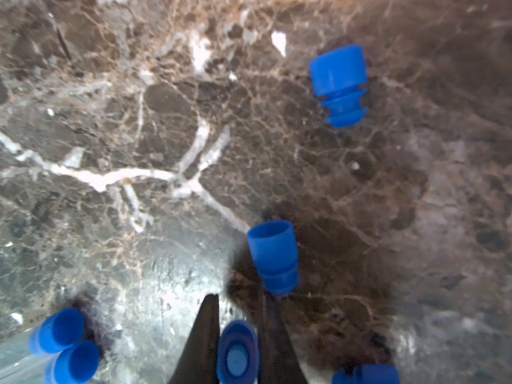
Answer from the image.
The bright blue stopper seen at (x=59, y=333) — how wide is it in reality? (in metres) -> 0.015 m
